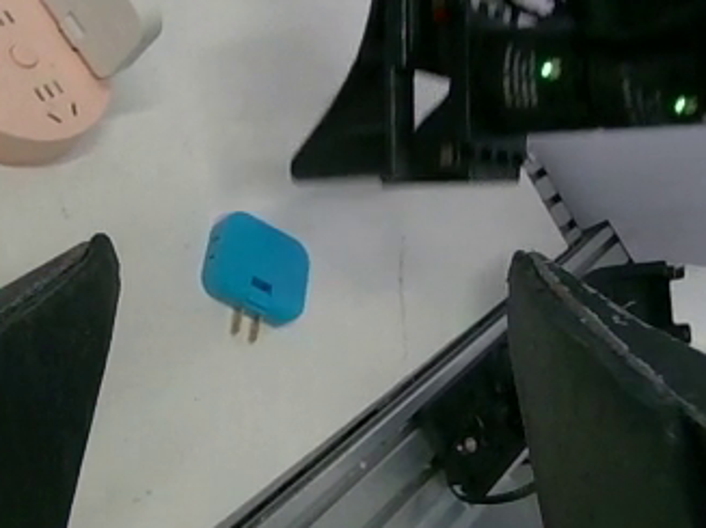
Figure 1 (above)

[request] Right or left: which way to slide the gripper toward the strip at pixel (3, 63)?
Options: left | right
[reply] left
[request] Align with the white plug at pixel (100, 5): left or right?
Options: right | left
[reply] left
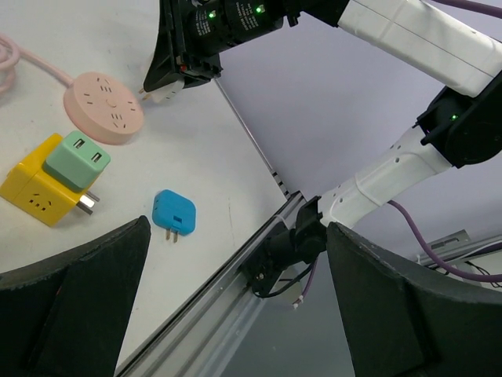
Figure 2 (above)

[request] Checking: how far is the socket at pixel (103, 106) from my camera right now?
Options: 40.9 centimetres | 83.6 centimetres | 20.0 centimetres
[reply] 40.9 centimetres
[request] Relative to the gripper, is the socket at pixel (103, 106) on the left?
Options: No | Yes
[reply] Yes
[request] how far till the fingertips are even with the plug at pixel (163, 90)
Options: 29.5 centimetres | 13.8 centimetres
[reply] 29.5 centimetres
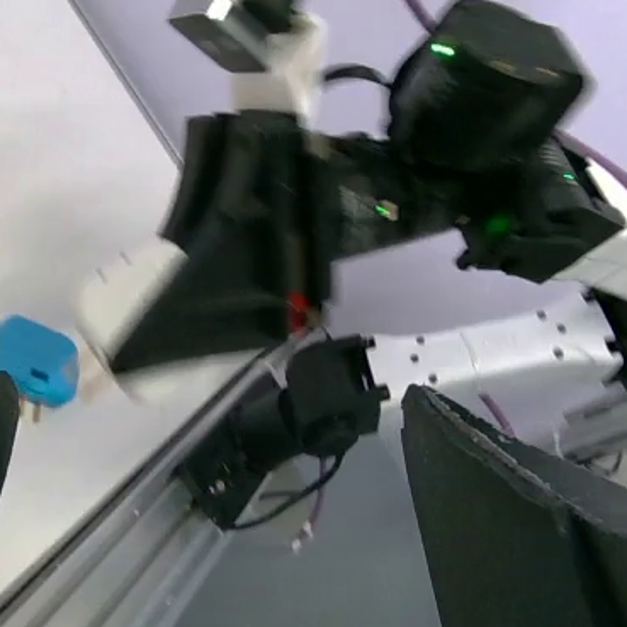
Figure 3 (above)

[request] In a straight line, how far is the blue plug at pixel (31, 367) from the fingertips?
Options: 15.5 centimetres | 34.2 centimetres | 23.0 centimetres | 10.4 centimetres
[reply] 34.2 centimetres
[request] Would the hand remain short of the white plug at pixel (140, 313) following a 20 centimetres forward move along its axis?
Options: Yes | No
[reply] No
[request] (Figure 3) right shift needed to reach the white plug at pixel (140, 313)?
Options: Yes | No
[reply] No
